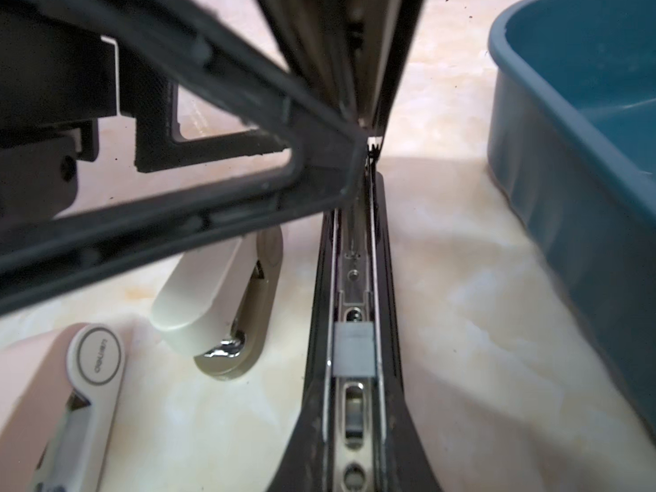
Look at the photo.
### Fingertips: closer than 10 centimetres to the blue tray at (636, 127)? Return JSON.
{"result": false}

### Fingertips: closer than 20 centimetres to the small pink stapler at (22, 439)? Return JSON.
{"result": true}

